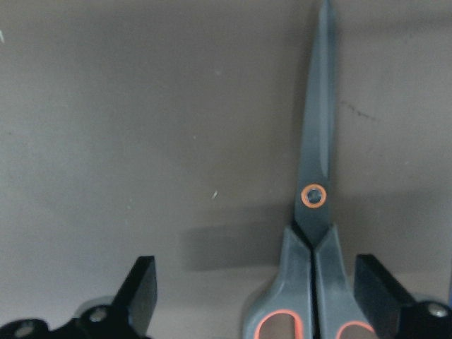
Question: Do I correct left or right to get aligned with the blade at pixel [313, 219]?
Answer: right

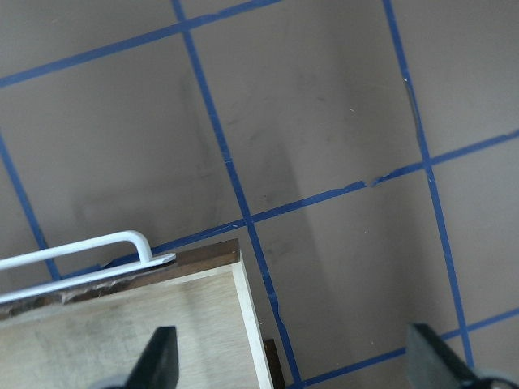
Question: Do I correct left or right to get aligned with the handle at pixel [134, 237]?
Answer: left

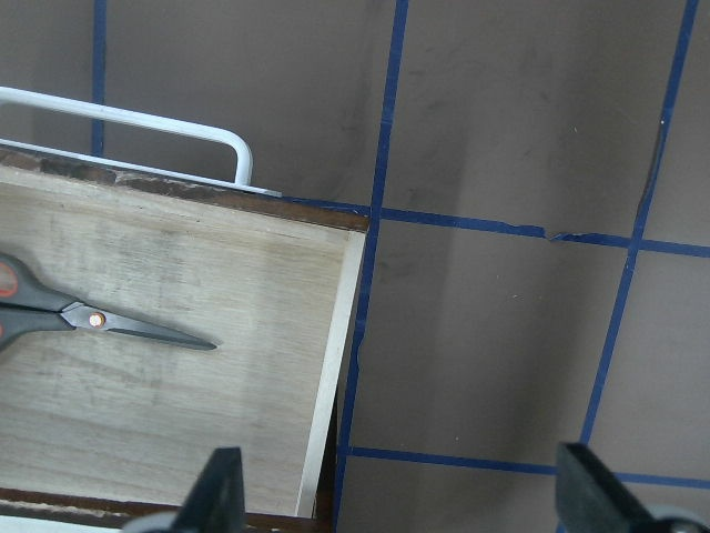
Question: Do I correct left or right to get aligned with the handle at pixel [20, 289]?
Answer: left

